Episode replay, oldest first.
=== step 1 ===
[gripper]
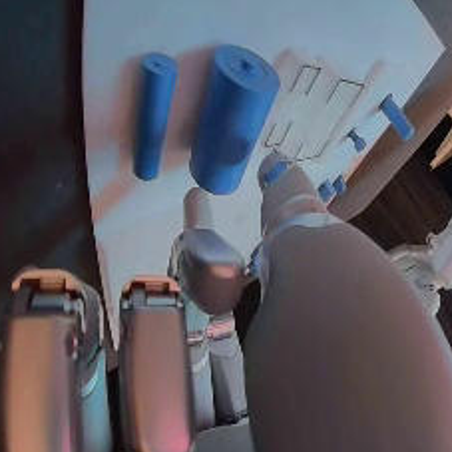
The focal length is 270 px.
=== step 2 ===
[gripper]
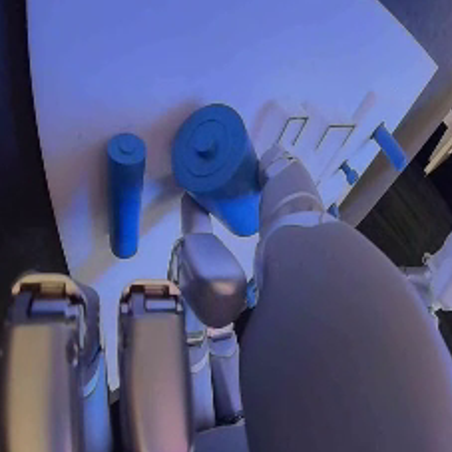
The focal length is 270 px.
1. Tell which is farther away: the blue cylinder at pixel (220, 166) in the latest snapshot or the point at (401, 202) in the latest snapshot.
The point at (401, 202) in the latest snapshot
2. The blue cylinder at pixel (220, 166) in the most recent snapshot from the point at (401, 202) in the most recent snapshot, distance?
Approx. 83.7 inches
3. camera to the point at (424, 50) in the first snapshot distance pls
Approx. 8.8 inches
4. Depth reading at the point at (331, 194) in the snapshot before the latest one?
Approx. 12.6 inches
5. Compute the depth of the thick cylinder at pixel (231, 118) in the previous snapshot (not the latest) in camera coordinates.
Approx. 4.6 inches
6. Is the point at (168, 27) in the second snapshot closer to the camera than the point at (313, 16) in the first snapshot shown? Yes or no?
Yes
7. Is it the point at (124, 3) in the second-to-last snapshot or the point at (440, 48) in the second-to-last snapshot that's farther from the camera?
The point at (440, 48) in the second-to-last snapshot
